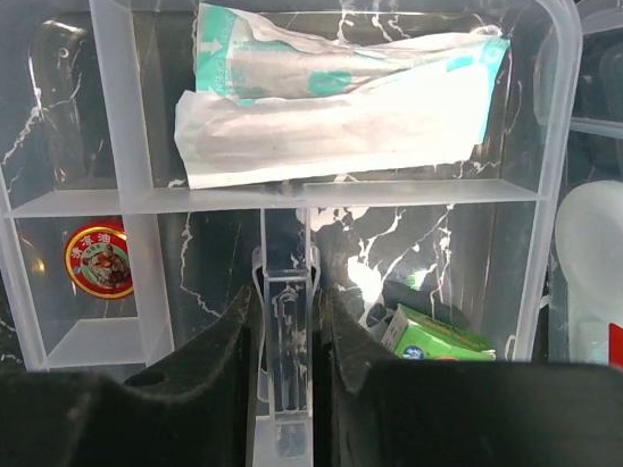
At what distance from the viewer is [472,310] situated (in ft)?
0.550

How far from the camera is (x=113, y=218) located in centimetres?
13.9

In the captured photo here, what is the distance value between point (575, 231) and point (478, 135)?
0.047 m

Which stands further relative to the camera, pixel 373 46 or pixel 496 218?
pixel 496 218

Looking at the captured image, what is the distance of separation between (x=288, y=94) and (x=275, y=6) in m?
0.027

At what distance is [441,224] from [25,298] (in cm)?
13.8

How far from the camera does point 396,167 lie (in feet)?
0.455

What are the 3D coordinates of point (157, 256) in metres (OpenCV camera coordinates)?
(-0.051, 0.007, 0.147)

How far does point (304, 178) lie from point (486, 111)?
0.197 feet

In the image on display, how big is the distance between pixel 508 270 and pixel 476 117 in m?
0.061

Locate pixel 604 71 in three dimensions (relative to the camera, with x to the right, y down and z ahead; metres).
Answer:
(0.080, -0.044, 0.121)

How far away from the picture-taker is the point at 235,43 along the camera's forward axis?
120 millimetres

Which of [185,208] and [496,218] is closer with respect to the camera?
[185,208]

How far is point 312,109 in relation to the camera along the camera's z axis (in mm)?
127

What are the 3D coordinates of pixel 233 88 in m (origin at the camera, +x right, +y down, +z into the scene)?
(-0.021, -0.040, 0.123)

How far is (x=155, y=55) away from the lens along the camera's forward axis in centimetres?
13.1

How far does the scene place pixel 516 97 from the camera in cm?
14.5

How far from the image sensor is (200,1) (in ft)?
0.412

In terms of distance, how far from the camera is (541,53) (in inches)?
5.44

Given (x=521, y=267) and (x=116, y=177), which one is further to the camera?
(x=521, y=267)

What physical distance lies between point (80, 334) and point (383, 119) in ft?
0.402
